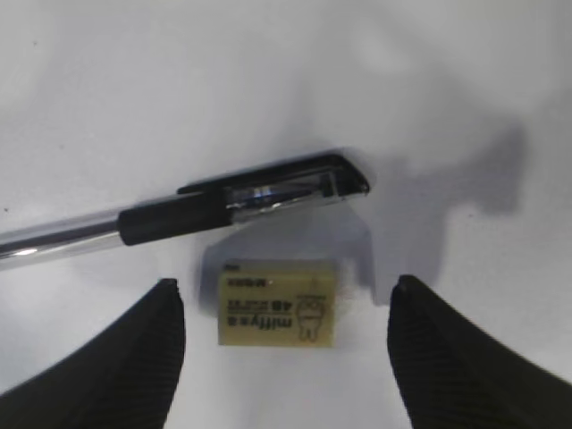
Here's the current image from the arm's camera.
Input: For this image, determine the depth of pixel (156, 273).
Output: 13.1 cm
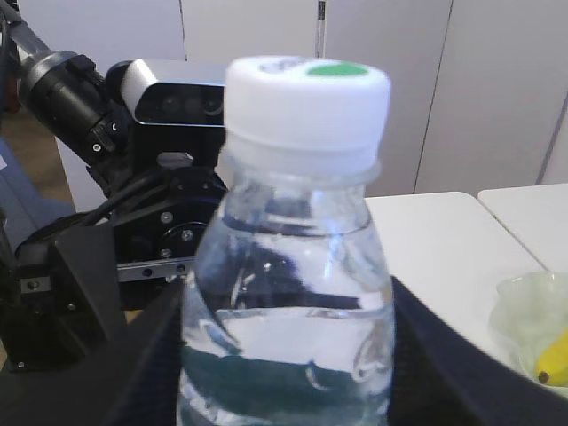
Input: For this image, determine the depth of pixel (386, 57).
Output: 134.5 cm
